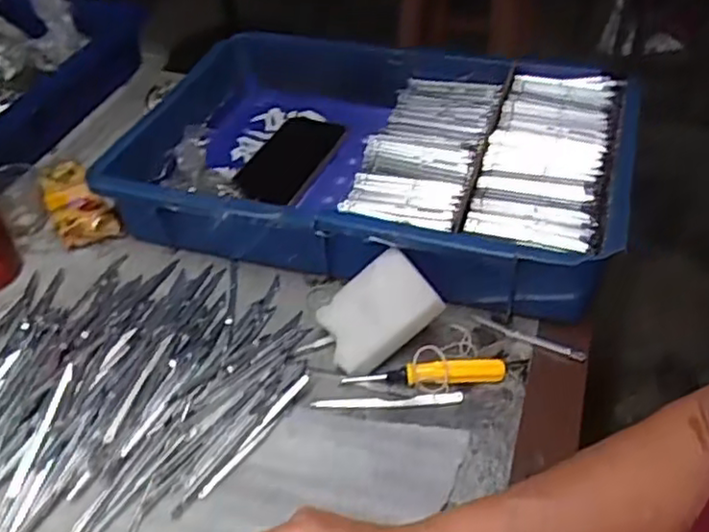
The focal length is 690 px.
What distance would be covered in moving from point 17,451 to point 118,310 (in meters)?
0.13

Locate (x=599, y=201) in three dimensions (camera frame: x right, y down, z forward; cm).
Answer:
(18.1, -4.8, 51.0)

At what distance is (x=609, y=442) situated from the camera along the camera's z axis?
0.39 metres

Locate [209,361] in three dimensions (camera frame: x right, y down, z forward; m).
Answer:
(-0.103, 0.068, 0.492)

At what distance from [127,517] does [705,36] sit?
1630mm

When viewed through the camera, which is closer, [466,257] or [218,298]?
[466,257]

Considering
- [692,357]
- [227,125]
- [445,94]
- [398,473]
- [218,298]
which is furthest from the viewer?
[692,357]

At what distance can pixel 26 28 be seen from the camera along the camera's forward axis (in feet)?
2.58

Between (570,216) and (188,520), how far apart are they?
1.082 ft

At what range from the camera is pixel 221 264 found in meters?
0.59

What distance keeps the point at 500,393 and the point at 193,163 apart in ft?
0.95

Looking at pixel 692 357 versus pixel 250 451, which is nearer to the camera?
pixel 250 451

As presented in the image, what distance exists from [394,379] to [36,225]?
37.2 centimetres

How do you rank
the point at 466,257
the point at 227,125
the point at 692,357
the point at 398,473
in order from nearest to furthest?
the point at 398,473 < the point at 466,257 < the point at 227,125 < the point at 692,357

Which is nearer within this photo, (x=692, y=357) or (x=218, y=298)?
(x=218, y=298)

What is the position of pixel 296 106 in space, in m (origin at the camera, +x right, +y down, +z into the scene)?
(-0.061, -0.169, 0.730)

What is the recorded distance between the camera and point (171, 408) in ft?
1.51

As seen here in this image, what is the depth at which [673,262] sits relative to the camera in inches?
51.11

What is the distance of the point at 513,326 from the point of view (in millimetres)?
511

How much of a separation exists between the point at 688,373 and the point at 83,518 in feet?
3.55

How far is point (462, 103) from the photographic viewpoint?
2.093 ft

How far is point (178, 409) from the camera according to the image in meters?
0.46

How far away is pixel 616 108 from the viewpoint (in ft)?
1.95
